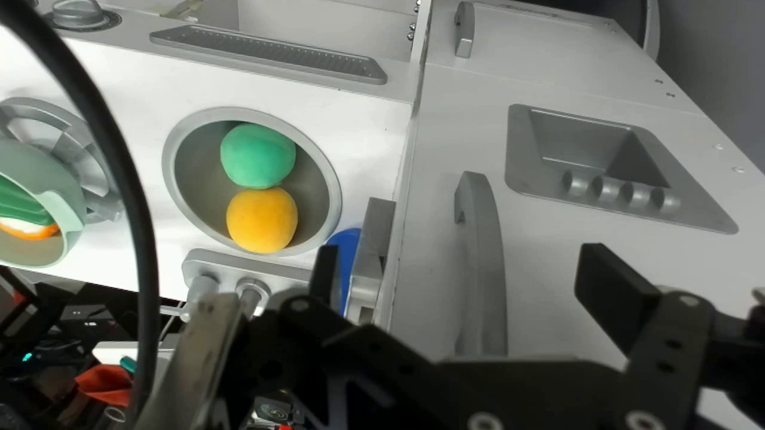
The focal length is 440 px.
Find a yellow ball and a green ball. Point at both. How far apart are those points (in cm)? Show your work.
Yellow ball: pixel (261, 212), depth: about 39.6 cm
Green ball: pixel (256, 148), depth: about 37.8 cm
Offset in the image plane: about 5.6 cm
Depth offset = 39.6 - 37.8 = 1.8 cm
Straight-line distance = sqrt(offset in the image plane^2 + depth offset^2) = sqrt(5.6^2 + 1.8^2) = 5.9 cm
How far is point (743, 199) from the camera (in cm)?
29.1
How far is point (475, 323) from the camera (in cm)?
15.7
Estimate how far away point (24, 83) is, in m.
0.351
